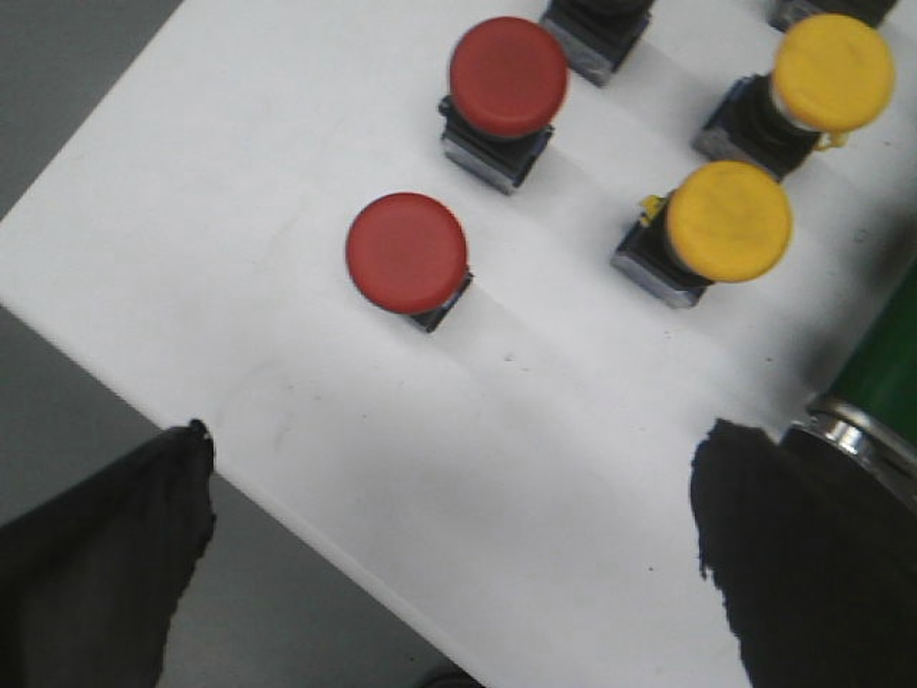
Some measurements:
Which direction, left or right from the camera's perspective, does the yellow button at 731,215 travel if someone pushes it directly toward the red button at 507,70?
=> left
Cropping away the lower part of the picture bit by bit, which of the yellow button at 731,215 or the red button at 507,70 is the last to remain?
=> the red button
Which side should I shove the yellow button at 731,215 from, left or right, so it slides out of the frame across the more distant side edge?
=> right
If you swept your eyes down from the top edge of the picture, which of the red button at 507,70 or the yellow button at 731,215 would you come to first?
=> the red button
